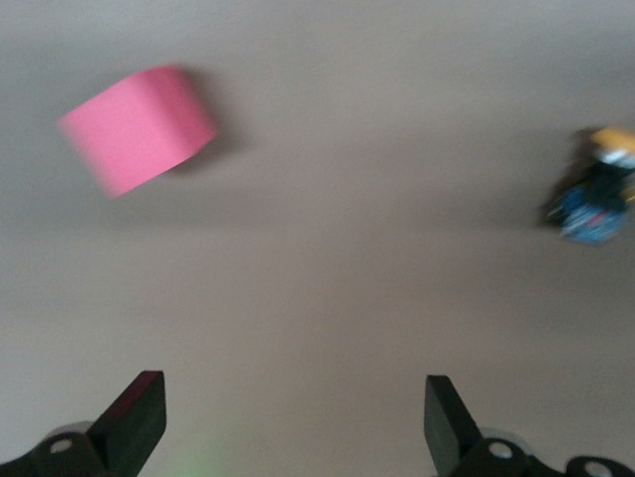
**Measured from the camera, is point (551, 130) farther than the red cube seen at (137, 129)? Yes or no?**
yes

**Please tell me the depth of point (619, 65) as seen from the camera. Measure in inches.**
approx. 11.4 inches

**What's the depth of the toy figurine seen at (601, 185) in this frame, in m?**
approx. 0.307 meters

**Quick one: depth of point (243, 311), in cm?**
approx. 40.4 centimeters

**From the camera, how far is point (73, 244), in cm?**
approx. 38.5 centimeters

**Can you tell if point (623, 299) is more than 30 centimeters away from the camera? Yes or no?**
yes

